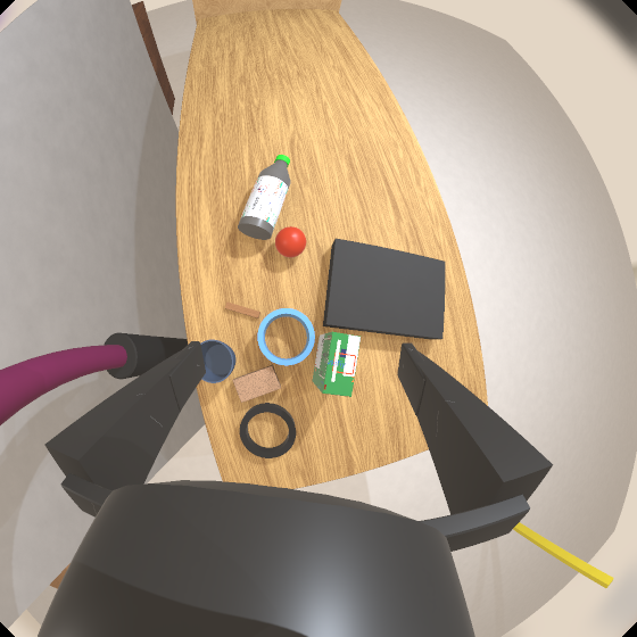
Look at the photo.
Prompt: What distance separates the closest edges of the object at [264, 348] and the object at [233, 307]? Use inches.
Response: 0.5

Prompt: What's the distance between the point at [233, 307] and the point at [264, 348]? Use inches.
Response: 4.0

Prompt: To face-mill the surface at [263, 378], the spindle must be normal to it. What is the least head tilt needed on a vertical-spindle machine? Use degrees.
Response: 0

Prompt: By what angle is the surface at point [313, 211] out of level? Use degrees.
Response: 0

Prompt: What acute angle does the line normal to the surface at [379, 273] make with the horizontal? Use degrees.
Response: 90

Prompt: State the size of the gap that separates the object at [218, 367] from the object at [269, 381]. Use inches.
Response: 0.4

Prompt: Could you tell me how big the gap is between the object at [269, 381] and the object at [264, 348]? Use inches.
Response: 0.3

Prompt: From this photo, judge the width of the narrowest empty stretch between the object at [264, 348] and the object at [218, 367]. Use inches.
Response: 1.8

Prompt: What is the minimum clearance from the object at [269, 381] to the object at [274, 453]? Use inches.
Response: 0.7

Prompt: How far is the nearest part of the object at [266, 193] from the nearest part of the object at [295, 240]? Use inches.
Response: 0.3

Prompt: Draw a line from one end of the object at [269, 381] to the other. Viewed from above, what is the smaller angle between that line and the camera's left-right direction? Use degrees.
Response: 21

